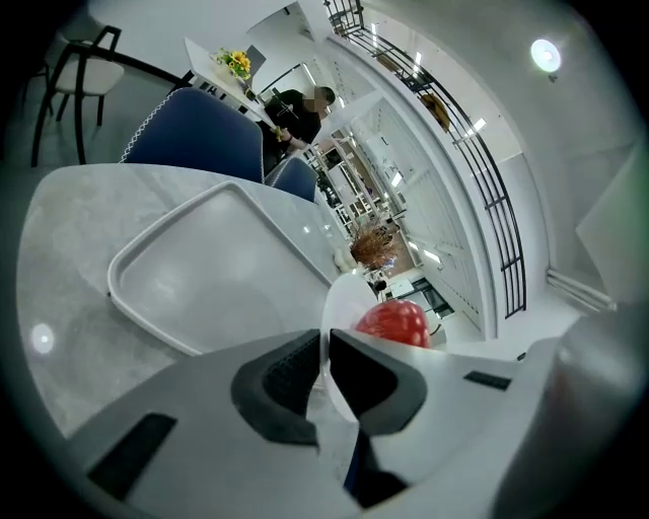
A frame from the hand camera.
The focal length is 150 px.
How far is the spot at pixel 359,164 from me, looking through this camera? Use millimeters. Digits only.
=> 4736
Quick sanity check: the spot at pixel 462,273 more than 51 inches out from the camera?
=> Yes
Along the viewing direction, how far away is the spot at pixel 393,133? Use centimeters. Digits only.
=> 286.5
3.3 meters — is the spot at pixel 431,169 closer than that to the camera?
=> Yes
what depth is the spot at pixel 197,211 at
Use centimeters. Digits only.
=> 17.3
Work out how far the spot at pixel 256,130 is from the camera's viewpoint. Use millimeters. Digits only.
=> 339
